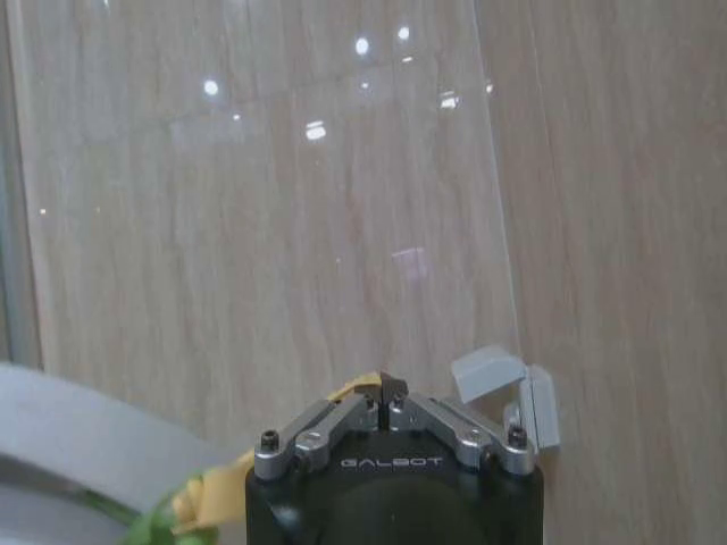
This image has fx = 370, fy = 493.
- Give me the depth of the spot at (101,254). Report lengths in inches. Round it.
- 31 inches.
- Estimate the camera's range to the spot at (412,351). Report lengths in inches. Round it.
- 28 inches.
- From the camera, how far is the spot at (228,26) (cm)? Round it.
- 76 centimetres.
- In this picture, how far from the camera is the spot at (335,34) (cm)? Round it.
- 73 centimetres.
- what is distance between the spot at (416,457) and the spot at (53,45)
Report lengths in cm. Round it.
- 106 centimetres.
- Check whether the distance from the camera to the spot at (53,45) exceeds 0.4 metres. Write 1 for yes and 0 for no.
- 1
